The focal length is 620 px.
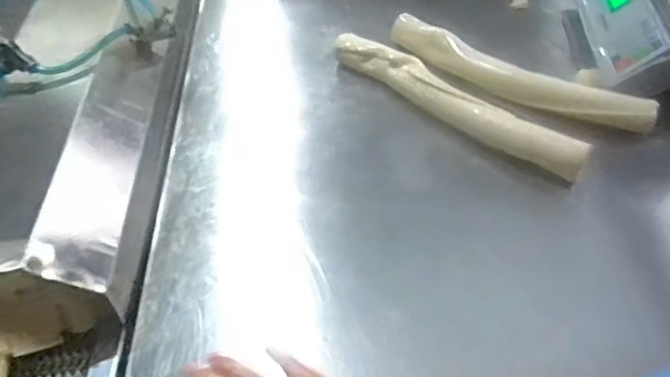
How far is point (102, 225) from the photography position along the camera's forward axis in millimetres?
622

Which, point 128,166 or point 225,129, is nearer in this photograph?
point 128,166

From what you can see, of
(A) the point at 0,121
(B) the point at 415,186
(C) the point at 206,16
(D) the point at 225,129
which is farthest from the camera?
(C) the point at 206,16

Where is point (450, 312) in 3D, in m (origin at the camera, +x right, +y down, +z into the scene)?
(0.117, 0.122, 0.622)

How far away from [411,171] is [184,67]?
1.208 ft

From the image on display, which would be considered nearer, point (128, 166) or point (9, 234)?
point (9, 234)

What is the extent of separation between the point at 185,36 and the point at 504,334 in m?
0.631

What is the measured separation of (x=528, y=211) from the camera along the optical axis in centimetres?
70.2

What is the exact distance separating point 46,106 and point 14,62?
76mm

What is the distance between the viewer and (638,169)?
0.807m

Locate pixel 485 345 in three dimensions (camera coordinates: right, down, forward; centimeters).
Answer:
(14.5, 14.8, 59.2)

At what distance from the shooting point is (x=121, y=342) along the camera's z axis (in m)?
0.612

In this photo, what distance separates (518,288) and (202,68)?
534mm

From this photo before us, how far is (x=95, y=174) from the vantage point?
2.124 ft

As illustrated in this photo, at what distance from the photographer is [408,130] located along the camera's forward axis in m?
0.791

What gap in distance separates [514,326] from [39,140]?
0.500m

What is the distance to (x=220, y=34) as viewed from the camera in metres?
0.950

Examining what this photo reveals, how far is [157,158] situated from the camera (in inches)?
29.48

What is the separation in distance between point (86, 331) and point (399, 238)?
31.4 centimetres

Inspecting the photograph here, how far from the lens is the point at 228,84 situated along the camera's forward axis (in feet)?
2.881

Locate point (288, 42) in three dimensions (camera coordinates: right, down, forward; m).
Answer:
(-0.067, -0.220, 0.929)

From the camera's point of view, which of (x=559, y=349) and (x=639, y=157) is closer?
(x=559, y=349)

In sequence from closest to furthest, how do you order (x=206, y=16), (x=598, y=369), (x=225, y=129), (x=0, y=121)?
(x=598, y=369), (x=0, y=121), (x=225, y=129), (x=206, y=16)
